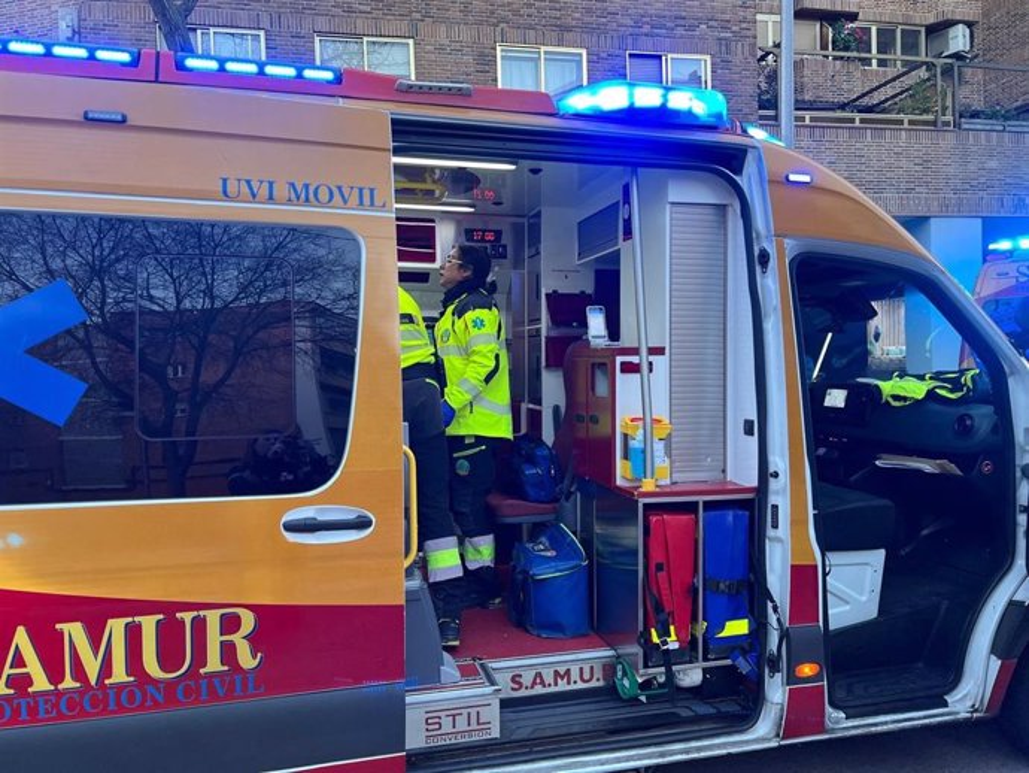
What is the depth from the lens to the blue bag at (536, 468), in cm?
404.7
